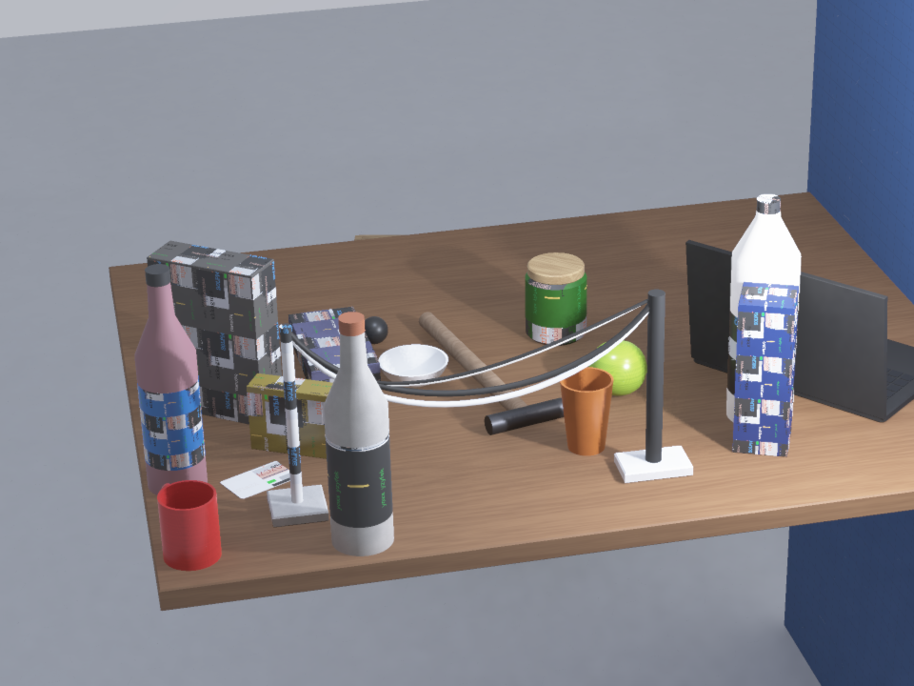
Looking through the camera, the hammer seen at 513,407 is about 2.87 m away.
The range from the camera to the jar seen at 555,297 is 3.03 m.
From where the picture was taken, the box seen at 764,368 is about 2.73 m away.
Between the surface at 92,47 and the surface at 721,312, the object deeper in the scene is the surface at 92,47.
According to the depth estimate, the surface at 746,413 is 2.76 m from the camera.
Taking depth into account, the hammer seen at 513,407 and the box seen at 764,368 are 0.35 m apart.
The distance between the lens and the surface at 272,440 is 2.81 m.
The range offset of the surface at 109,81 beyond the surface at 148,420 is 3.97 m.
